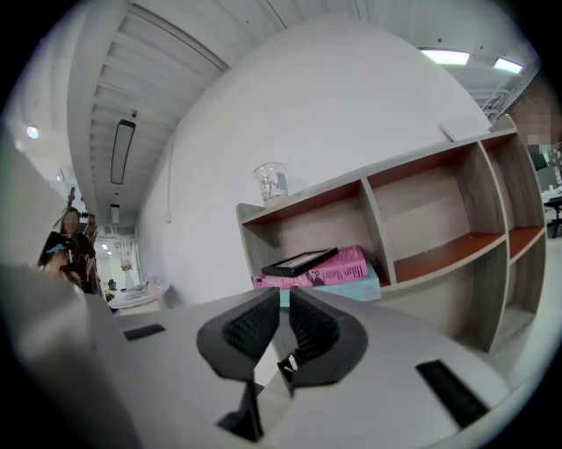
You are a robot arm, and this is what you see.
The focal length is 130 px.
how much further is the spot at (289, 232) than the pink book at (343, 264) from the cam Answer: 21.9 centimetres
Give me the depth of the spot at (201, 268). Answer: 66.3 centimetres
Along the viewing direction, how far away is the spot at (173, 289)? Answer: 92.8 centimetres
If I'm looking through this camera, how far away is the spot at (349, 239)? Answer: 34.4 centimetres
